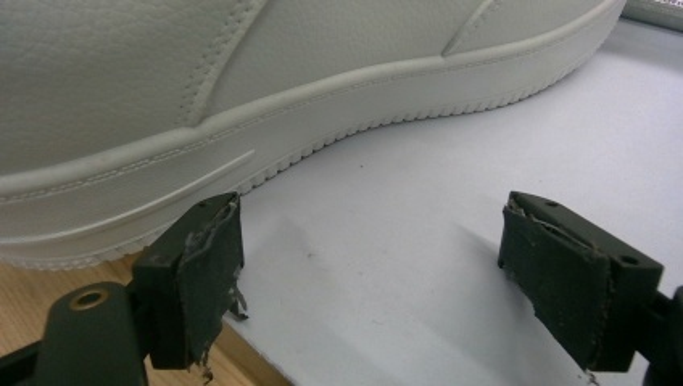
[request] which is deeper the point at (x=82, y=172) or the point at (x=409, y=137)
[reply] The point at (x=409, y=137)
[request] Please tell me the depth of the point at (x=87, y=238) as seen from the camera. Use centimetres. Roughly is fine.
[reply] 10 centimetres
[request] Out of the point at (x=313, y=243) and the point at (x=41, y=121), which one is the farther away?
[reply] The point at (x=313, y=243)
[request] If I'm looking through this camera, how far away is the point at (x=667, y=242)? Use centimetres. Roughly is fine.
[reply] 11 centimetres
